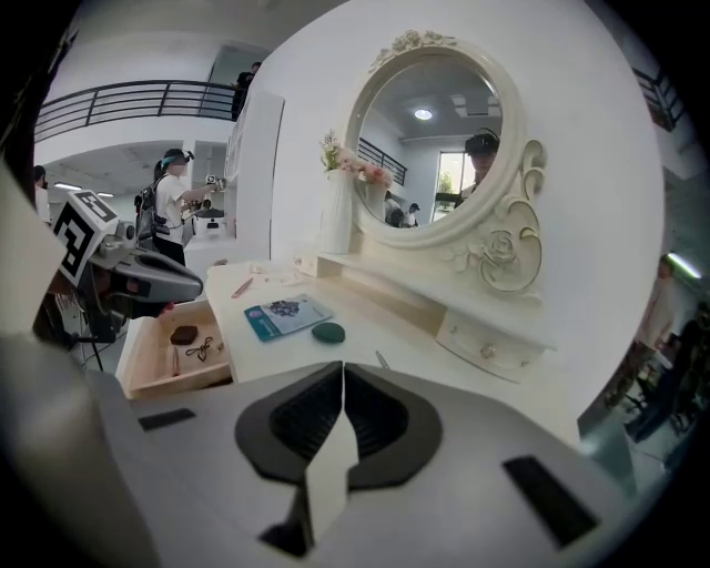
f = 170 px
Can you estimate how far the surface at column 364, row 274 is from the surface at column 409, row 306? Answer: 0.177 m
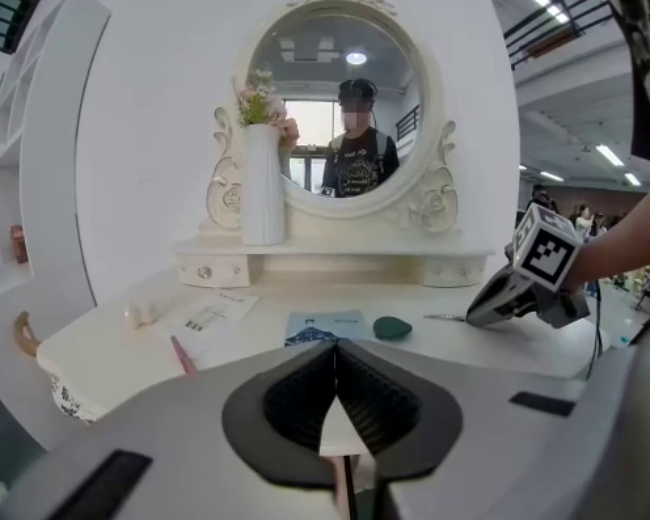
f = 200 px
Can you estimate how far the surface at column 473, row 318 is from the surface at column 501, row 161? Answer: 0.564 m
